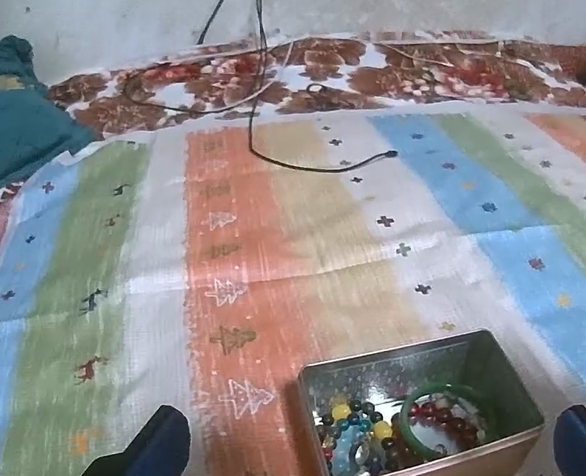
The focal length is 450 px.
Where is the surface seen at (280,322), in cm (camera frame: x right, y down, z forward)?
(-1.2, 7.5, 40.2)

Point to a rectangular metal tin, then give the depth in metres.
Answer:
[503,463], 0.237 metres

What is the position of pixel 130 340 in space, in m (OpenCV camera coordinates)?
(-0.151, 0.090, 0.390)

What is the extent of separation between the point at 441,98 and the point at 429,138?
234mm

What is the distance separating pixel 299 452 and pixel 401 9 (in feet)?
3.535

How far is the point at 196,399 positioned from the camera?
33.1cm

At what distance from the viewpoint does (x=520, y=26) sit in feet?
3.502

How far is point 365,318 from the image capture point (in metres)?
0.402

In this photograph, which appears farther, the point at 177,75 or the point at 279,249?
the point at 177,75

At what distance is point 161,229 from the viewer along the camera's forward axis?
1.741ft

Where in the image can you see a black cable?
(287, 165)

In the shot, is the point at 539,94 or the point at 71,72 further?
the point at 71,72

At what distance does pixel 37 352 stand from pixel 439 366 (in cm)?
36.9

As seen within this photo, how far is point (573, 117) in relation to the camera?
84.2 centimetres

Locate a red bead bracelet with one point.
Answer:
(452, 416)

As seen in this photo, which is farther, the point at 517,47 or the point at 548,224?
the point at 517,47

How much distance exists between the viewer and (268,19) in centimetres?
101.8

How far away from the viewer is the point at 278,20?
3.356 ft

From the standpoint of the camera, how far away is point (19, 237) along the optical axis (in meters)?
0.554

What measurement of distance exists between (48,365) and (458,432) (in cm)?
36.3

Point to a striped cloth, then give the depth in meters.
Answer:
[290, 257], 0.478 meters
